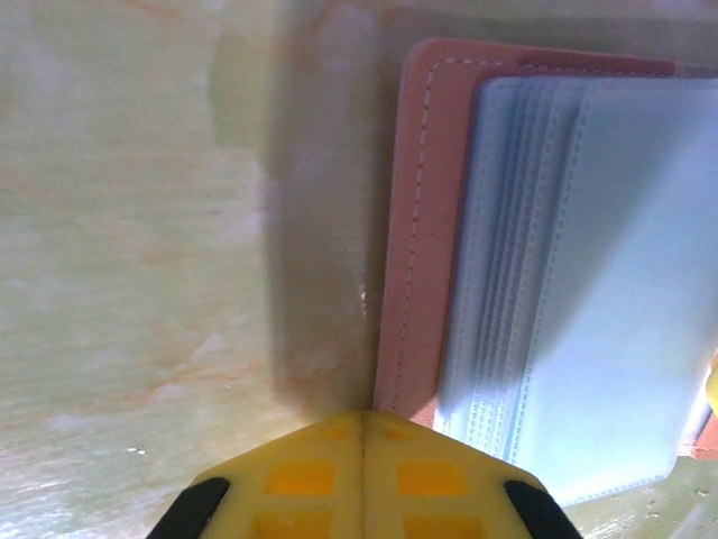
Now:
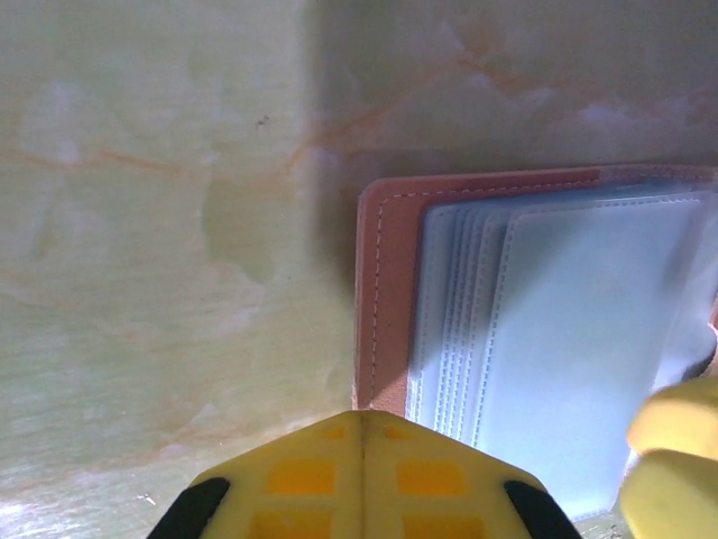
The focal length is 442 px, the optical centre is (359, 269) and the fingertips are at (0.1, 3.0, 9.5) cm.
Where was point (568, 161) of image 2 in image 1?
[639, 51]
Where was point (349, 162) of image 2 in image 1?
[387, 30]
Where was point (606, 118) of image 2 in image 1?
[679, 7]
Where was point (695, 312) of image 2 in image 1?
out of view
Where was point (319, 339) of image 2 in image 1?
[346, 259]
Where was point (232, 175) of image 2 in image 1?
[245, 31]
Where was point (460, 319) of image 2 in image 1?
[516, 226]
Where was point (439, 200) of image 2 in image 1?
[498, 73]
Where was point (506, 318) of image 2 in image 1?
[571, 231]
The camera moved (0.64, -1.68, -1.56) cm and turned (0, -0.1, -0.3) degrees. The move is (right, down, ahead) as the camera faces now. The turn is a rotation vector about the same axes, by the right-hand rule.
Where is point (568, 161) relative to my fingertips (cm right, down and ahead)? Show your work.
In image 1: (639, 51)
Lens distortion: small
Corrected for the turn = (639, 51) rotated by (0, 0.1, 0.3) degrees = (641, 52)
Shift in y = 52 − 161 = -109 px
Pixels from centre = 52 − 269 = -217 px
Depth = (focal length × move down − pixels from centre × move ahead) / shift = (442 × (-1.68) − (-217) × (-1.56)) / (-109) = (-742.56 − 338.52) / (-109) = -1081.08 / (-109) = 9.9 cm
Right of the camera = (x − centre x) × depth / focal length = (568 − 359) × 9.9 / 442 = 4.7 cm
Down from the camera = (y − centre y) × depth / focal length = (161 − 269) × 9.9 / 442 = -2.4 cm
From the fingertips = (right, down, depth) − fingertips = (4.7, -2.4, 9.9) − (0.1, 3.0, 9.5) = (4.6, -5.4, 0.4) cm
Between the fingers? no
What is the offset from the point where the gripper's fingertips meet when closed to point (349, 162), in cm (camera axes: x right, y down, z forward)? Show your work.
In image 1: (387, 30)
Lens distortion: small
Corrected for the turn = (387, 30) rotated by (0, 0.1, 0.3) degrees = (389, 30)
Shift in y = 30 − 162 = -132 px
Pixels from centre = 30 − 269 = -239 px
Depth = (focal length × move down − pixels from centre × move ahead) / shift = (442 × (-1.68) − (-239) × (-1.56)) / (-132) = (-742.56 − 372.84) / (-132) = -1115.4 / (-132) = 8.5 cm
Right of the camera = (x − centre x) × depth / focal length = (349 − 359) × 8.5 / 442 = -0.2 cm
Down from the camera = (y − centre y) × depth / focal length = (162 − 269) × 8.5 / 442 = -2.1 cm
From the fingertips = (right, down, depth) − fingertips = (-0.2, -2.1, 8.5) − (0.1, 3.0, 9.5) = (-0.3, -5.1, -1.0) cm
Between the fingers? no
